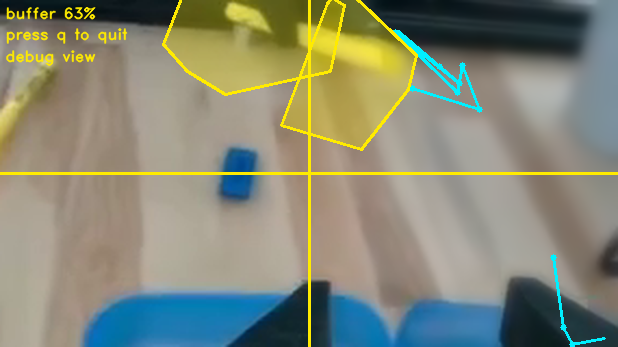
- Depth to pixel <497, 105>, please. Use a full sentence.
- As far as I can tell, pixel <497, 105> is 22.8 inches from the camera.
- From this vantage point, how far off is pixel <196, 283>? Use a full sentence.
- Relative to the camera, pixel <196, 283> sits at a depth of 15.2 inches.
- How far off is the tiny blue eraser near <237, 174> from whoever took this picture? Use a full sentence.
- In this image, the depth of the tiny blue eraser near <237, 174> is roughly 17.8 inches.
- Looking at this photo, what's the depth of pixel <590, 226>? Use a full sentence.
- Pixel <590, 226> appears at a camera distance of 18.9 inches.
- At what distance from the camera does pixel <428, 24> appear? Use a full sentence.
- The depth of pixel <428, 24> is 24.6 inches.
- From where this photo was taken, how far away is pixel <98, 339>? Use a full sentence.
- Relative to the camera, pixel <98, 339> sits at a depth of 12.8 inches.
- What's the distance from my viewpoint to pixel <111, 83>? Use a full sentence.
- From where the picture was taken, pixel <111, 83> is about 20.1 inches away.
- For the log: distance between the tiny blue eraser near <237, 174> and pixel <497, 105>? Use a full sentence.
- The estimated distance from pixel <497, 105> to the tiny blue eraser near <237, 174> is 9.7 inches.
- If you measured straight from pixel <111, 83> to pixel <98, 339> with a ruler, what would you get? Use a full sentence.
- The distance from pixel <111, 83> to pixel <98, 339> is 9.2 inches.
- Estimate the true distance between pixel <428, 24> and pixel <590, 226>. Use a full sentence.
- In the real scene, pixel <428, 24> and pixel <590, 226> are separated by 9.4 inches, point to point.
